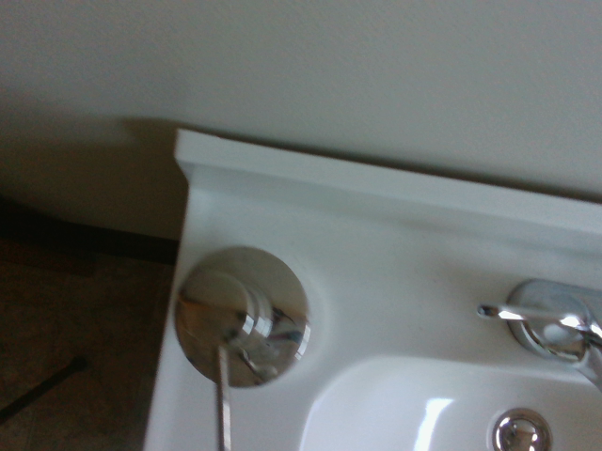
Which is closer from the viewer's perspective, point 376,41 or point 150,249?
point 376,41

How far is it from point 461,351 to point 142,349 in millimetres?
957

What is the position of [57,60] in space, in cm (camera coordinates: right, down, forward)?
(-13.6, -8.9, 32.0)

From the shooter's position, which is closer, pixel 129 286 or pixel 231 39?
pixel 231 39

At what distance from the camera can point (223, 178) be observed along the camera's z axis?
38.2 centimetres

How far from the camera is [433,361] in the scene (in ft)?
1.314

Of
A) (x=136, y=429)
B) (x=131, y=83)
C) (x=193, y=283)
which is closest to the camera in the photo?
(x=193, y=283)

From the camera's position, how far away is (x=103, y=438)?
1.203 meters

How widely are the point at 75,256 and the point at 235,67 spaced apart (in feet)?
3.260

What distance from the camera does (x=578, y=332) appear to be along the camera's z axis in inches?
14.74

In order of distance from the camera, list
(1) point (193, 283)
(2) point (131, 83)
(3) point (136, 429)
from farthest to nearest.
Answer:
(3) point (136, 429), (2) point (131, 83), (1) point (193, 283)

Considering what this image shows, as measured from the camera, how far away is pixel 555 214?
1.166 feet

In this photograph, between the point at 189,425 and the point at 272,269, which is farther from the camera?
the point at 189,425

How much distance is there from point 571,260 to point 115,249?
39.98 inches

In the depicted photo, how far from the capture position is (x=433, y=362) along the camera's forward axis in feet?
1.314

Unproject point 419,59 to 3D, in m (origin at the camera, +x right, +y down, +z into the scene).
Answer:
(0.050, -0.069, 0.247)

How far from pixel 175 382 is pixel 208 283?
0.694 feet

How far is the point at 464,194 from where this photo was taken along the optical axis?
14.01 inches

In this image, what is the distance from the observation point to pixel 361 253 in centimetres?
40.8

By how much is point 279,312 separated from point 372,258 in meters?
0.160

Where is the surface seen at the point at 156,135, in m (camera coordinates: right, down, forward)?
(-0.107, -0.062, 0.419)

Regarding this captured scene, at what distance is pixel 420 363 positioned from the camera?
0.401 meters

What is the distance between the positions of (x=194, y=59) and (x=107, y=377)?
1082 mm
